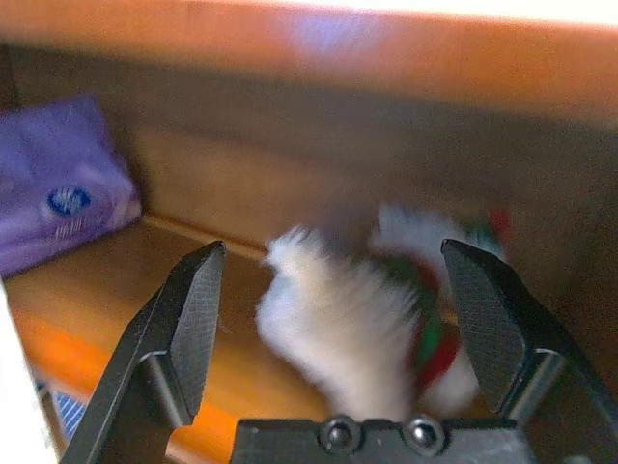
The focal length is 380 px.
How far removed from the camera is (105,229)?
31.4cm

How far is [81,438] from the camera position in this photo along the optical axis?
0.199ft

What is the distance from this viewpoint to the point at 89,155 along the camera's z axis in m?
0.304

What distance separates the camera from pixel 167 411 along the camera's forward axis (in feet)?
0.248

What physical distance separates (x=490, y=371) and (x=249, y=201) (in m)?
0.240

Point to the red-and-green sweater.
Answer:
(429, 329)

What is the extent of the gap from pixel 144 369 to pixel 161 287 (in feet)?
0.070

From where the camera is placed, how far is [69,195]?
0.929 ft

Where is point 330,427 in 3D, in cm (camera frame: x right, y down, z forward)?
(0.5, 3.3, 6.3)

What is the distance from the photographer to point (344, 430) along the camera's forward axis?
0.208 ft

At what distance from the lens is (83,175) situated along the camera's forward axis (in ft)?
0.966

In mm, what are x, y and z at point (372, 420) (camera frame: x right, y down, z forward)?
(12, 33, 66)

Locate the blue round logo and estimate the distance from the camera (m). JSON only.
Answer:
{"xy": [59, 208], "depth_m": 0.277}

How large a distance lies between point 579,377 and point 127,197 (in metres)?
0.331

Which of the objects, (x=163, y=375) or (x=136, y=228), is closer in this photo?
(x=163, y=375)

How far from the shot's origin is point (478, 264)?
94 millimetres

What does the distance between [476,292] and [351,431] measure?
1.98 inches

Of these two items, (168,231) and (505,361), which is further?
(168,231)

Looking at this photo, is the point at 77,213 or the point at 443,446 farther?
the point at 77,213
